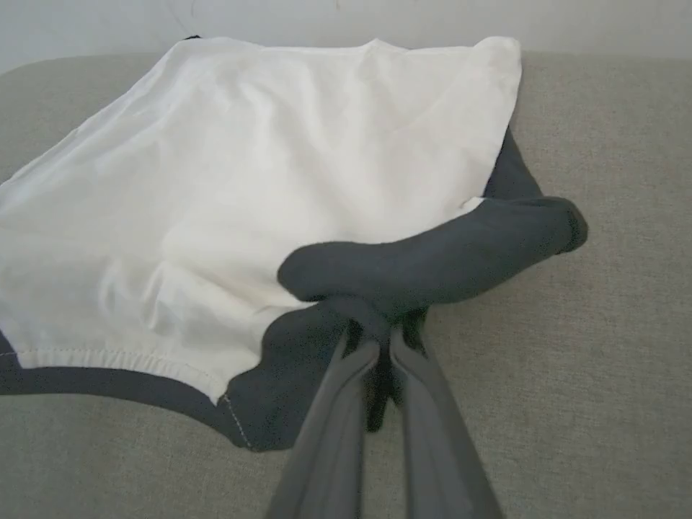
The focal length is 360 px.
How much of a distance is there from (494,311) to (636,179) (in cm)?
15.1

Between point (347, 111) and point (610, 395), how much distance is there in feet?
0.870

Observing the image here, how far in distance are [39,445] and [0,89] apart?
50.6 cm

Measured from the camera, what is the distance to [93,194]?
27.6cm

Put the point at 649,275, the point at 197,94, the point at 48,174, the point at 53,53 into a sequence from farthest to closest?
the point at 53,53 > the point at 197,94 > the point at 48,174 > the point at 649,275

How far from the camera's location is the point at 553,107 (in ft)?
0.914

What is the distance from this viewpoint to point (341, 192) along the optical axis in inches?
9.57

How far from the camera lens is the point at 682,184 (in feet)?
0.715

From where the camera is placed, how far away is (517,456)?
6.21 inches

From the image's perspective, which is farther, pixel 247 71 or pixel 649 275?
pixel 247 71

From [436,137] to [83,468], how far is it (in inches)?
11.79

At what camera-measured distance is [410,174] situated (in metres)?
0.242

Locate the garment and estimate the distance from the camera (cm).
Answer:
[227,187], 26.6 cm

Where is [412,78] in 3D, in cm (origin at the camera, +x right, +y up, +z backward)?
(5.9, 16.4, -31.4)

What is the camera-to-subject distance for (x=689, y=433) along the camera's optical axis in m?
0.147

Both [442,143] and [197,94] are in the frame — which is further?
[197,94]

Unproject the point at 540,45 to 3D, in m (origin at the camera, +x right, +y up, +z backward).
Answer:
(0.258, 0.286, -0.442)

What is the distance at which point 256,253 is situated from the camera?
8.63 inches
